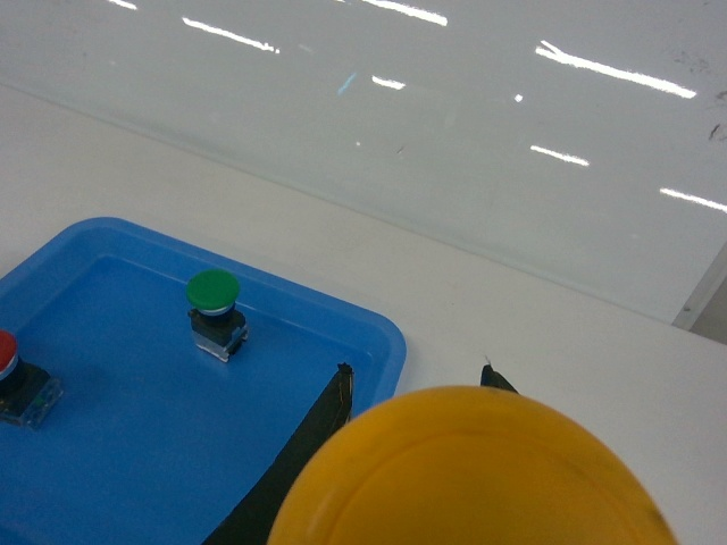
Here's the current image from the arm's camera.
(1) Tell me if the green button at x=212, y=290 would slide into a 9 cm opening without touching the sides. Reply YES or NO.
Solution: YES.
(2) Estimate the distance from the camera to the yellow cap at x=452, y=464.
Solution: Its depth is about 6.5 cm.
(3) How far is it from the green button at x=212, y=290 over to the yellow cap at x=452, y=464?
Solution: Just about 29.2 cm.
